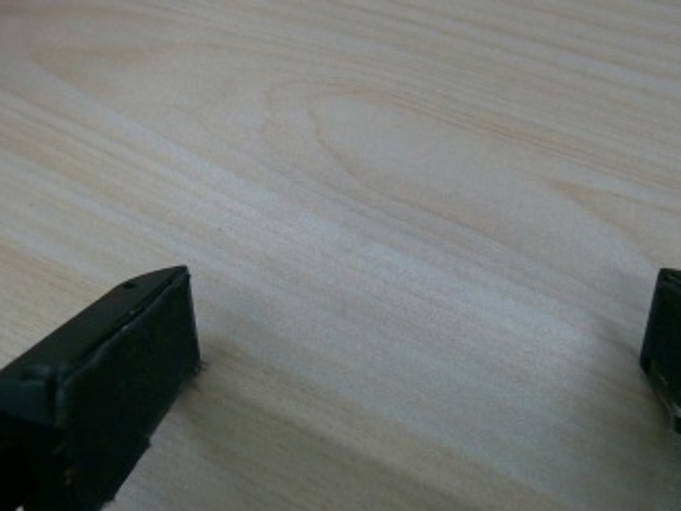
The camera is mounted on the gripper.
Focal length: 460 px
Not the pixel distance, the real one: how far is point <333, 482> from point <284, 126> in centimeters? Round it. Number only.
11
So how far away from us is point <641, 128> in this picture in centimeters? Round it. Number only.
14
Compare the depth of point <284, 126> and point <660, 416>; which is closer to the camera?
point <660, 416>
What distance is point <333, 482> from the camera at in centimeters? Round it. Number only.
11
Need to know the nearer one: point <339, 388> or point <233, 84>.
point <339, 388>
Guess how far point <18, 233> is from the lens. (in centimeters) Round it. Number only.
15
